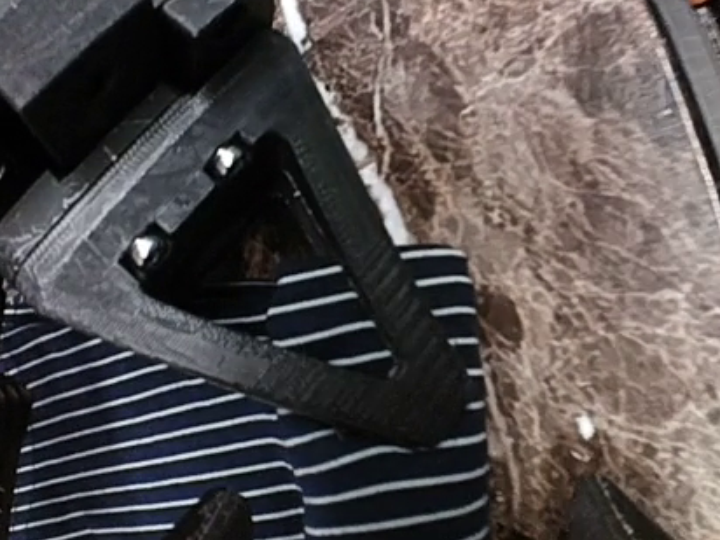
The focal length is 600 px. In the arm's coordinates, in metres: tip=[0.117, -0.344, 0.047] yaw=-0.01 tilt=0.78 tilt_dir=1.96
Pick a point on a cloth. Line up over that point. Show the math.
Cloth: pixel (345, 511)
Spot straight below the gripper: (429, 503)
Gap right in the image: about -0.015 m
Gap up in the image: about -0.002 m
Image right, in the arm's axes = (cos(yaw), sin(yaw)) = (cos(-0.01), sin(-0.01)) = (1.000, -0.010)
Image up, in the arm's axes = (-sin(yaw), cos(yaw)) = (0.010, 1.000)
Move = gap right * image right + gap up * image up = -0.015 * (1.000, -0.010) + (-0.002) * (0.010, 1.000) = (-0.015, -0.002) m
New position = tip + move = (0.117, -0.344) + (-0.015, -0.002) = (0.102, -0.346) m
Length of the move = sqrt((-0.015)^2 + (-0.002)^2) = 0.015 m
Lined up to begin with (within 0.02 m)? 0.015 < 0.02, so yes
